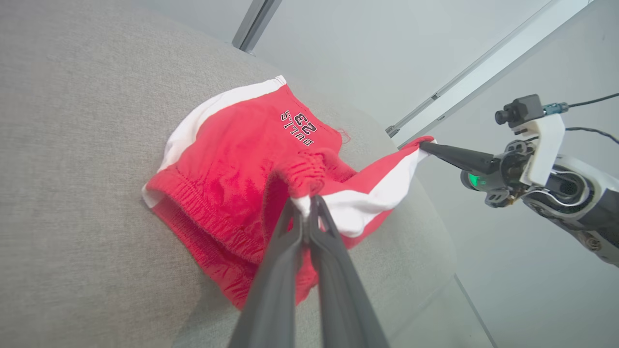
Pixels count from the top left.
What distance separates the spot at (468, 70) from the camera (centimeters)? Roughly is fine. 111cm
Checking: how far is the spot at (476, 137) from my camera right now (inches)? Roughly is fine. 41in
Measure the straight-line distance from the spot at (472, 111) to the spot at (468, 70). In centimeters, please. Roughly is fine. 21cm
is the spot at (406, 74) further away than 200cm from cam No
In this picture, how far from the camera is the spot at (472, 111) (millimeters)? 1091mm
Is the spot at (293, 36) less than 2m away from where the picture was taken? Yes
